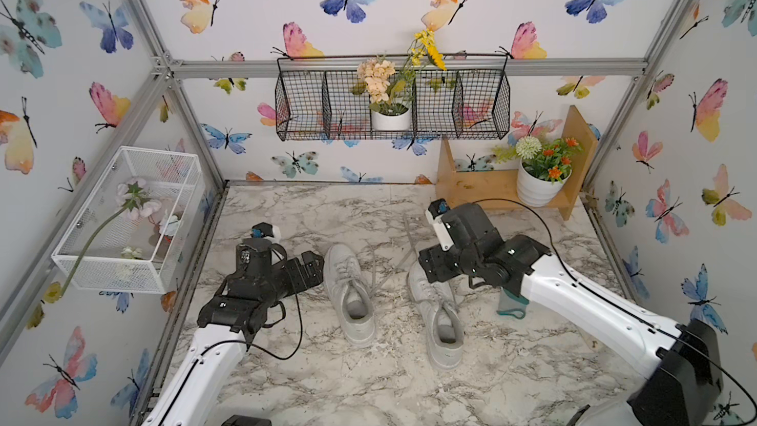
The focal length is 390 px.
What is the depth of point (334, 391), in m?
0.841
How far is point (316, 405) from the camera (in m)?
0.821
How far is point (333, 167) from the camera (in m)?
1.230
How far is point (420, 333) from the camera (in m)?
0.920
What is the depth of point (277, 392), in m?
0.838
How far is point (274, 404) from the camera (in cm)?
82.2
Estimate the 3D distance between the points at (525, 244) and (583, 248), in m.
0.608
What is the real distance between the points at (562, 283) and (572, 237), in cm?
66.1
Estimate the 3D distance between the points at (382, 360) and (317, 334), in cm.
16.7
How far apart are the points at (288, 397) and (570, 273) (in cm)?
63.2
